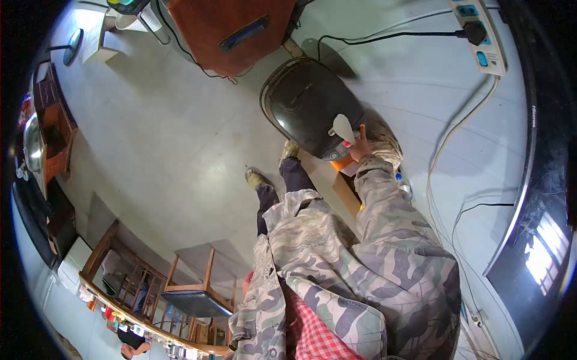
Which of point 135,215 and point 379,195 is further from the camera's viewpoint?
point 135,215

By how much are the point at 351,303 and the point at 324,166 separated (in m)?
1.08

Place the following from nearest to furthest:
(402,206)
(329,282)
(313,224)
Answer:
(329,282) < (402,206) < (313,224)

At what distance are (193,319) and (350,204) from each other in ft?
5.28

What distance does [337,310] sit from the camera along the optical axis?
0.543ft

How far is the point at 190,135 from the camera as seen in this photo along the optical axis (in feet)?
3.02

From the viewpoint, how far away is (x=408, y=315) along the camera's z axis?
13.3cm

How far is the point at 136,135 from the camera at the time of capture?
0.90 meters

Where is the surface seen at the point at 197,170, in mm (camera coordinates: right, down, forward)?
(-588, -79, 992)

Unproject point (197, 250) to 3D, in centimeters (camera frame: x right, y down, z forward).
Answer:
(-88.8, 60.4, 143.3)

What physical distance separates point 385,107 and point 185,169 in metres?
1.07

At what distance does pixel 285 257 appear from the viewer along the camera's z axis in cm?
36.6

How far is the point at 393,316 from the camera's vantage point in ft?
0.47

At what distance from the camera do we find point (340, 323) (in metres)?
0.15

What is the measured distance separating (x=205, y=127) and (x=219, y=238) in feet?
2.45

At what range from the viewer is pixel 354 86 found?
0.66m

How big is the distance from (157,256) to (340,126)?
1.74m

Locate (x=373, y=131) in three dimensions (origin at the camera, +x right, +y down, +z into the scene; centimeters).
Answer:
(34.9, -23.5, 76.6)

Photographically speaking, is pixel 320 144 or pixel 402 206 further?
pixel 320 144

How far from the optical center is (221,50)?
0.36m

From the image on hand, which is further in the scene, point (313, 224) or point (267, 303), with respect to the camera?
point (313, 224)

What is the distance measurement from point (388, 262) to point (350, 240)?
25.7 cm

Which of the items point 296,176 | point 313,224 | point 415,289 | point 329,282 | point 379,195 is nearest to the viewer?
point 415,289
